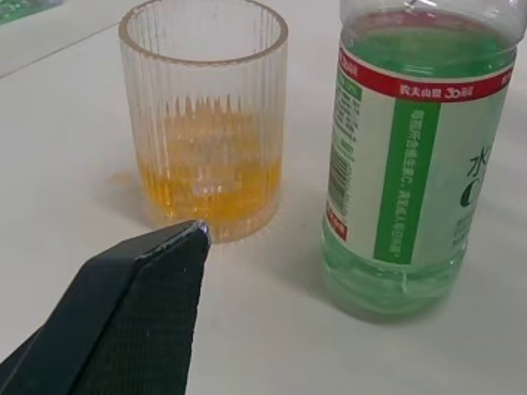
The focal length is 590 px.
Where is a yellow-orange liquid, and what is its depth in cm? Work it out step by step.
Pixel: (213, 177)
Edges: (141, 172), (279, 172)
Size in the image = 279 - 141 = 138 px
Physical size: about 6.3 cm
Distance = focal length * physical size / size in the image = 590 * 6.3 / 138 = 26.9 cm
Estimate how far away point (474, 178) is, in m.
0.223
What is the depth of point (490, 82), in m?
0.197
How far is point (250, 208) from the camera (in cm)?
27.9
